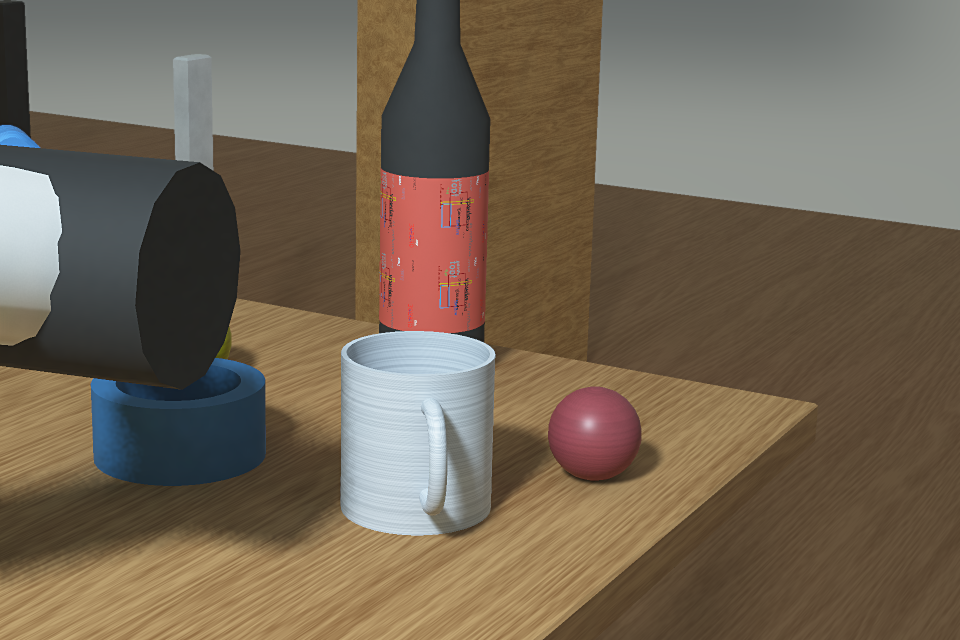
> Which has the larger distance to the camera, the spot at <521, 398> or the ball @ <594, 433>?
the spot at <521, 398>
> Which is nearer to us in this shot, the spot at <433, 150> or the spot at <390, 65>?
the spot at <433, 150>
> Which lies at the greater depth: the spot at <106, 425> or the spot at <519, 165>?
the spot at <519, 165>
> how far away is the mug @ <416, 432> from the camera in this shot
~93.1 cm
